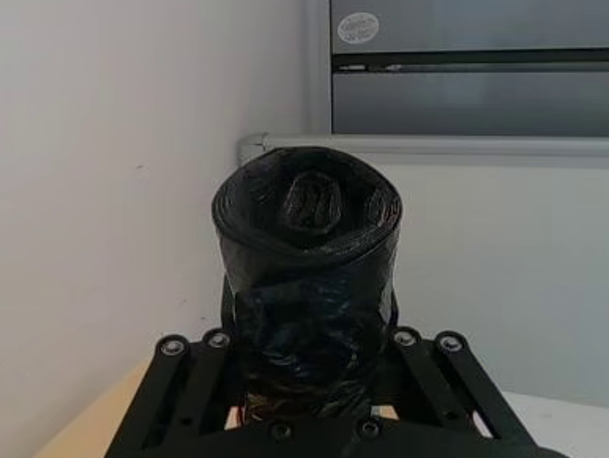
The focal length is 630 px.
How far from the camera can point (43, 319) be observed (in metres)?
0.492

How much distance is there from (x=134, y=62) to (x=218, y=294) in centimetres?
31.0

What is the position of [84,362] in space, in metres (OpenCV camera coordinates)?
(-0.193, 0.117, 0.543)

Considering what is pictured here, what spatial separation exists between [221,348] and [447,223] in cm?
61.7

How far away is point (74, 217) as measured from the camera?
1.694 ft

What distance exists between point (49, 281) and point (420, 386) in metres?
0.423

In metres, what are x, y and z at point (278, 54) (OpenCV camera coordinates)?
(-0.037, -0.245, 0.879)

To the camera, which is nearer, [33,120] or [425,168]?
[33,120]

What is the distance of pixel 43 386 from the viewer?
0.497 meters

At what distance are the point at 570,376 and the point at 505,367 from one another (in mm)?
75

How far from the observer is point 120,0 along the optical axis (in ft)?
1.809

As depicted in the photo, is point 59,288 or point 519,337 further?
point 519,337

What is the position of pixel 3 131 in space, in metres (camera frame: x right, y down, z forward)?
(-0.215, -0.069, 0.442)

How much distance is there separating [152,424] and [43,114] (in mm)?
407

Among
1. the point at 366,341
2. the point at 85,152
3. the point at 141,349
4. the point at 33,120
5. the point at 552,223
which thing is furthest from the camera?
the point at 552,223

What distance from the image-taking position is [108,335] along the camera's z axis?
571 mm

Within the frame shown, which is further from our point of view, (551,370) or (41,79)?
(551,370)

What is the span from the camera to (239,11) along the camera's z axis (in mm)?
762

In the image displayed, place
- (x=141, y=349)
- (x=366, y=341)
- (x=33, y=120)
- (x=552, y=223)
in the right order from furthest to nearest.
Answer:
(x=552, y=223) > (x=141, y=349) > (x=33, y=120) > (x=366, y=341)

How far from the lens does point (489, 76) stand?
0.912 m

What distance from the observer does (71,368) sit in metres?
0.528

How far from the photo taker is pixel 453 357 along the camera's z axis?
0.149 meters

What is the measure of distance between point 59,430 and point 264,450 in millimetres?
471
